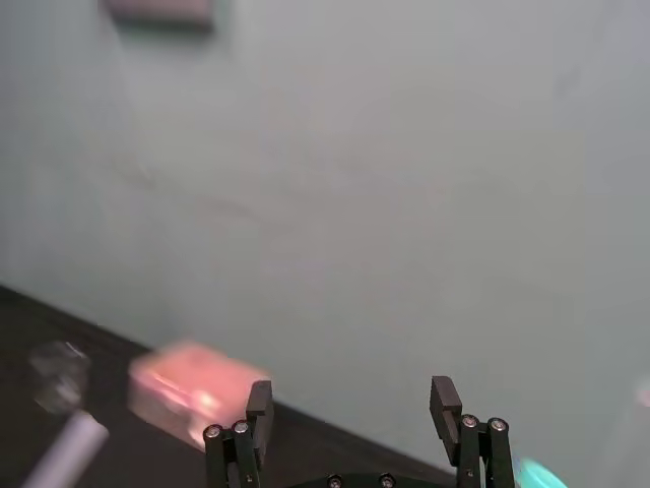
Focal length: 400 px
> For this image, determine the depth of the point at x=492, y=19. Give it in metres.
Looks like 0.591 m.
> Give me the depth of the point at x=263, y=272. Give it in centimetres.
Depth: 79.4 cm.
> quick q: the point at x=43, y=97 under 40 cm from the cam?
no
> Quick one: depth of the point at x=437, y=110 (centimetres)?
Estimated at 63.8 cm.
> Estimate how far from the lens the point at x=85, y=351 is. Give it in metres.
The point at x=85, y=351 sits about 0.515 m away.
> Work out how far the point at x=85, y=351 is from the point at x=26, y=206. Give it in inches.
Estimated: 27.5 in.
